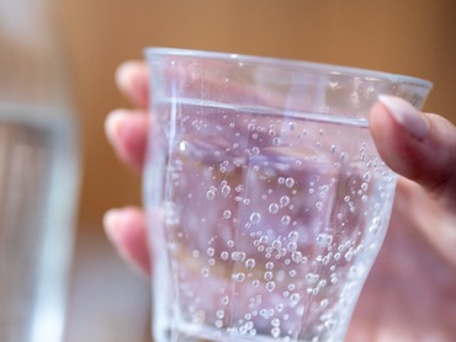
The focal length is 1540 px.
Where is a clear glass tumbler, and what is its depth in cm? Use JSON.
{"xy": [263, 206], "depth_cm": 42.4}
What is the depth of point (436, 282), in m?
0.585
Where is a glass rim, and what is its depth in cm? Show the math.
Location: (287, 63)
Endpoints: (144, 48), (433, 85)
Apparent span = √((433 - 144)² + (85 - 48)²) = 291 px
Real span ≈ 8.4 cm
Depth = focal length · real span / apparent span = 1540 · 8.4 / 291 = 44.5 cm
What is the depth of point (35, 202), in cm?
58.4
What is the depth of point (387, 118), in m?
0.412
